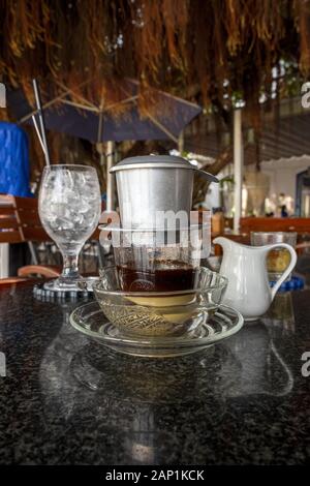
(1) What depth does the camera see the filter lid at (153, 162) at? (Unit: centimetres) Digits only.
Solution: 52.9
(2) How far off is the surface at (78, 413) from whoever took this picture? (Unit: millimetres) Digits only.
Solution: 357
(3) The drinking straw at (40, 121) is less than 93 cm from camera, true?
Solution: Yes
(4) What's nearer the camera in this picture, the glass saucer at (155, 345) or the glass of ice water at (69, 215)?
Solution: glass saucer
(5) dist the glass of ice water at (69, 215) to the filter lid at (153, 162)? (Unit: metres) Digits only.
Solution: 0.147
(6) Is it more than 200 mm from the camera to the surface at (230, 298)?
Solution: Yes
